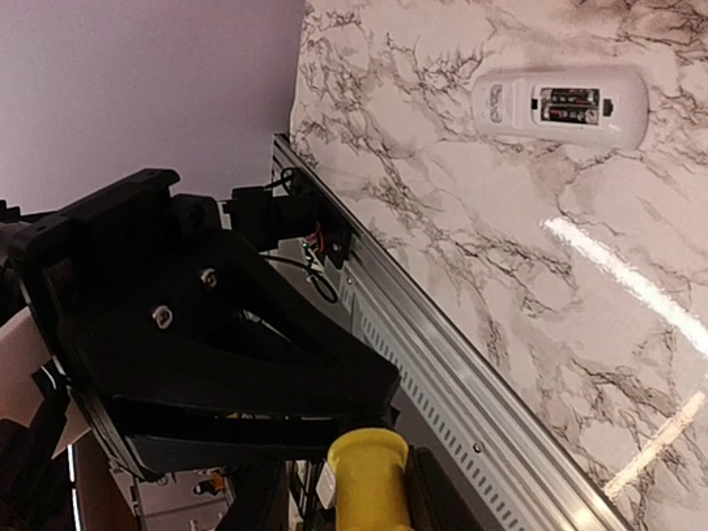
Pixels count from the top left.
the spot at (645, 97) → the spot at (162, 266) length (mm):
255
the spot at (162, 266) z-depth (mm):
127
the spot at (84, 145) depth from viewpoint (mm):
622
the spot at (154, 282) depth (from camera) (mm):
120
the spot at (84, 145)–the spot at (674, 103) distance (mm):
757
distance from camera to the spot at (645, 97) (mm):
206
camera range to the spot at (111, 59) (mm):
567
